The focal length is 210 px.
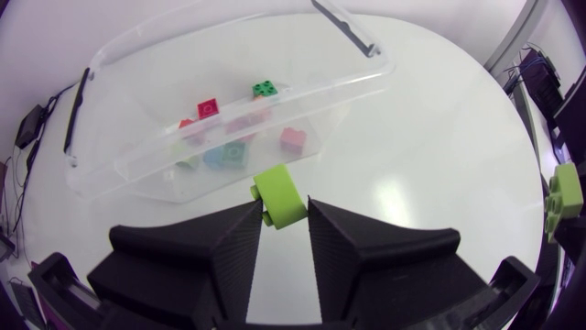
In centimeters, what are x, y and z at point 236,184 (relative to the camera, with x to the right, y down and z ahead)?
(-6.5, 4.8, 27.5)

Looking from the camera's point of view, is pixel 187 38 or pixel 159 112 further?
pixel 159 112

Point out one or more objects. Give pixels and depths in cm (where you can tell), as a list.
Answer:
- lime green duplo brick [276,194]: 11.0 cm
- clear plastic container [120,165]

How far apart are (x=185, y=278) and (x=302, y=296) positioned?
0.794 feet

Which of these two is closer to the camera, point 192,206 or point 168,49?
point 168,49

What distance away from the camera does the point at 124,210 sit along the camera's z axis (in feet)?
0.824

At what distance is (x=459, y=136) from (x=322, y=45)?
1.101 ft

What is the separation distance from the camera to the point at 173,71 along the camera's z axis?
237mm

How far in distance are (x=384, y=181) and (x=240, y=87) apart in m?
0.262

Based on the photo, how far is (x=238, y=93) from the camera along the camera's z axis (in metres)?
0.323

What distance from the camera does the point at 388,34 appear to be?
1.425 ft

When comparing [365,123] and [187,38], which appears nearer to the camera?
[187,38]

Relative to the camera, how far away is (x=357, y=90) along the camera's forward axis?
130 millimetres

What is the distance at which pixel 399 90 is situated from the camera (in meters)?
0.349

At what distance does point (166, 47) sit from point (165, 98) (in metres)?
0.084

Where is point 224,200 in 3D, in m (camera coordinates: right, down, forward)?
(-0.080, 0.068, 0.265)

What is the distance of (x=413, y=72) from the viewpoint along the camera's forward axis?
1.228ft

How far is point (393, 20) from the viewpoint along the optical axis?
0.473 meters
